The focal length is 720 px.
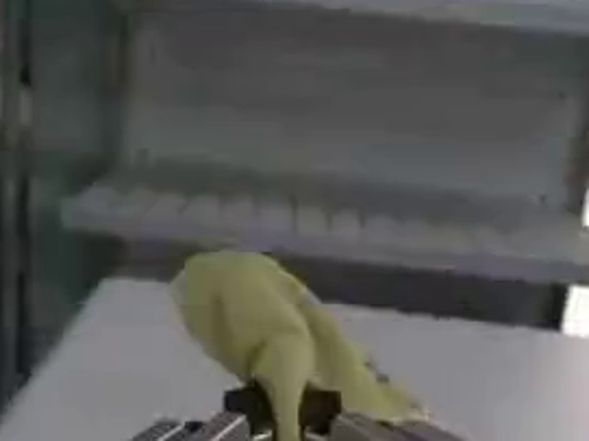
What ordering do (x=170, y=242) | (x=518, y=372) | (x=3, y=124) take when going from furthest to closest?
(x=170, y=242)
(x=3, y=124)
(x=518, y=372)

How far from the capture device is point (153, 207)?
1119 millimetres

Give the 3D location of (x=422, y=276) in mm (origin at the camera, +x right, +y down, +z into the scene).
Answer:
(246, 110, 1419)

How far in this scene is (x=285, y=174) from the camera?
1392 millimetres

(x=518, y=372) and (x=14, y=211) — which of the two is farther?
(x=14, y=211)

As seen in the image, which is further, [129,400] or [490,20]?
[490,20]

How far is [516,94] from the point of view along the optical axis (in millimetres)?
1378

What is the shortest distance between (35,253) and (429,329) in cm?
61.8

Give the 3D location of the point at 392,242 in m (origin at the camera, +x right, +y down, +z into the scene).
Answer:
(0.144, 0.033, 1.095)

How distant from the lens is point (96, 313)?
0.568 meters

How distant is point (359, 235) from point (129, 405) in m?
0.703

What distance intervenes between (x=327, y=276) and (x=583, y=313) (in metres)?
0.561

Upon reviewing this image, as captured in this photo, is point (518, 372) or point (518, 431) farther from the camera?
point (518, 372)

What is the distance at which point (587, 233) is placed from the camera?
4.150 feet

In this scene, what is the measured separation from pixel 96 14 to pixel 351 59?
1.547ft

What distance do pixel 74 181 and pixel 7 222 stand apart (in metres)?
0.202

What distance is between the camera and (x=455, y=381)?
53.8cm

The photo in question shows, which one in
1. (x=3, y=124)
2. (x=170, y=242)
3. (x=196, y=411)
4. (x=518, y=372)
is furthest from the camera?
(x=170, y=242)

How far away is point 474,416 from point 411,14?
65.3cm

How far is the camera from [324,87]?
136.7 cm

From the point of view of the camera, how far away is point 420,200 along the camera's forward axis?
4.380 feet

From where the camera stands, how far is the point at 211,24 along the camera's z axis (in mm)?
1336

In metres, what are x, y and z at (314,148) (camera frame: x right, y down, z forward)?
(0.035, -0.138, 1.396)
